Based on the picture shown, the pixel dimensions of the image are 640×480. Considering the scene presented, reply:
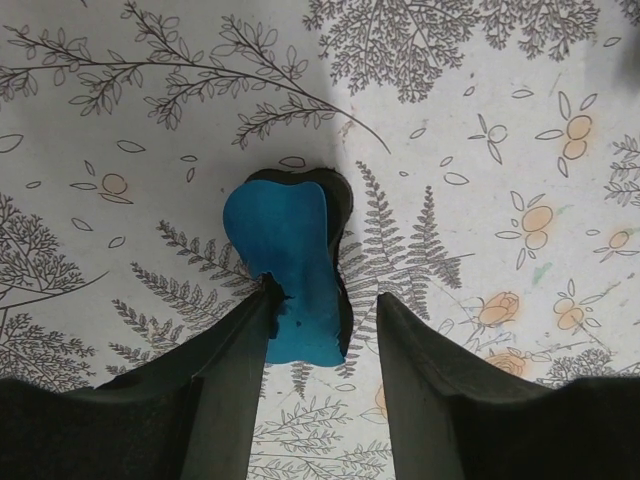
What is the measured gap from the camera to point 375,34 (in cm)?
12.9

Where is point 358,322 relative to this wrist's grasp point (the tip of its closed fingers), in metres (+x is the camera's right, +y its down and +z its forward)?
(0.015, 0.013, 0.029)

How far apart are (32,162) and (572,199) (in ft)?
0.623

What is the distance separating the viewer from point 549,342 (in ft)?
0.652

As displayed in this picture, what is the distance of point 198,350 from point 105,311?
3.40 inches

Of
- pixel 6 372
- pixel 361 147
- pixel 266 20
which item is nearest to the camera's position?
pixel 266 20

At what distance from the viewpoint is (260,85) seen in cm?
13.2

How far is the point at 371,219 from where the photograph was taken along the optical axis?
0.516 feet

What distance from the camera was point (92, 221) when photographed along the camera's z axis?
0.474ft

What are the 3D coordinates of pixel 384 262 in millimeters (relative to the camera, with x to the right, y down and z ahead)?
(25, 9, 166)

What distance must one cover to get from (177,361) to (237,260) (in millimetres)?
74

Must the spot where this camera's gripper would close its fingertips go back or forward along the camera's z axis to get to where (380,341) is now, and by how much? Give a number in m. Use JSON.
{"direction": "back", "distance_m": 0.020}

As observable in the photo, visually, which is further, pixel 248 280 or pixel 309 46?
pixel 248 280

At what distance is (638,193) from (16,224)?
22.8 centimetres

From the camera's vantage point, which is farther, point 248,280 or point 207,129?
point 248,280

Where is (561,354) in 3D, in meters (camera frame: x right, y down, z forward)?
(0.117, 0.055, 0.203)

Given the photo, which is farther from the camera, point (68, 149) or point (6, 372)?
point (6, 372)

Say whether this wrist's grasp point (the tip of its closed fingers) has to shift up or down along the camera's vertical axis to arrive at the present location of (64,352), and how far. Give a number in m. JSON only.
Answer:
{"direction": "down", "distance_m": 0.022}

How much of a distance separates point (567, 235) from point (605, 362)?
0.280 ft

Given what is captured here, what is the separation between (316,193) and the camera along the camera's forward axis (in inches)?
4.82

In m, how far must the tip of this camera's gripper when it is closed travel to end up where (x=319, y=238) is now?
0.031

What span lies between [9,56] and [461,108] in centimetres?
13.5

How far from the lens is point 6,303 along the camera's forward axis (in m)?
0.154

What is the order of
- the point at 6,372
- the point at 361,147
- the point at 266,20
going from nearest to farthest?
the point at 266,20, the point at 361,147, the point at 6,372

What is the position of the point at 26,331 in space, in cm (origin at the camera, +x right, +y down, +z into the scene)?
(-10.9, 3.4, 16.0)

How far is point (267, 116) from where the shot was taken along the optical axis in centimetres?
13.6

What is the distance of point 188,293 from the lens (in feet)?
0.530
